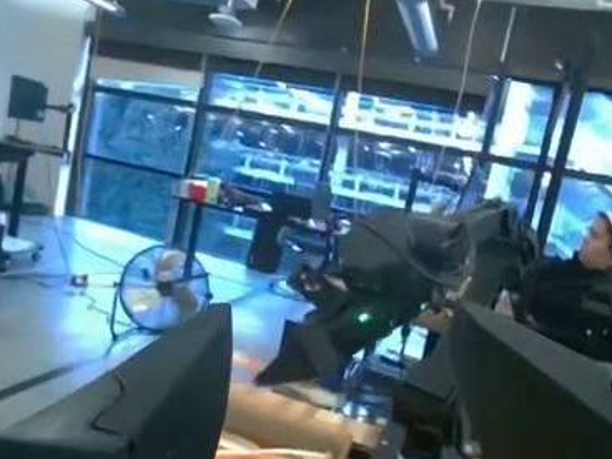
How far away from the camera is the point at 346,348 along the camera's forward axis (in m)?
0.547

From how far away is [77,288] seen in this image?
3.886 m

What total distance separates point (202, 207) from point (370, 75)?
1.789 metres

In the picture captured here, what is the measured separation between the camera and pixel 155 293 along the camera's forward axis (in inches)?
133.22

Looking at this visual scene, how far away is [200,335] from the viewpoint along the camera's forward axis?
8.7 cm

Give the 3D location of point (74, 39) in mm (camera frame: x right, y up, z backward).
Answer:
(-2146, 1760, -4951)

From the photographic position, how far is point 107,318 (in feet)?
11.291

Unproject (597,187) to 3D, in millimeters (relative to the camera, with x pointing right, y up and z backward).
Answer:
(2262, 329, -4172)

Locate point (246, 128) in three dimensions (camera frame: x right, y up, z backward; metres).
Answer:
(-0.525, 0.891, -4.785)

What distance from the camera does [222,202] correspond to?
4.504m

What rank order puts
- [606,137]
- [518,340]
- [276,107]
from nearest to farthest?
1. [518,340]
2. [606,137]
3. [276,107]

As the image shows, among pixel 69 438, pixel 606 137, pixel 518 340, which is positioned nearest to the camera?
pixel 69 438

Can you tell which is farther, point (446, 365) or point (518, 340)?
point (446, 365)

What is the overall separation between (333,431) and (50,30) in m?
5.023

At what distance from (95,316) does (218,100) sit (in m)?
2.303

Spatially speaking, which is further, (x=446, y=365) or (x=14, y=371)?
(x=14, y=371)

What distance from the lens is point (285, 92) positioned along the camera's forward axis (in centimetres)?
469.6

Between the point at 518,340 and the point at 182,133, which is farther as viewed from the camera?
the point at 182,133

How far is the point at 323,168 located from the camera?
460.3 cm

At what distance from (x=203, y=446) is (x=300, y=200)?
443.5 centimetres

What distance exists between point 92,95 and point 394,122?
2911 mm

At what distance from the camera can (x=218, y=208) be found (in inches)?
178.18

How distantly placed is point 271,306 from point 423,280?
3.765m
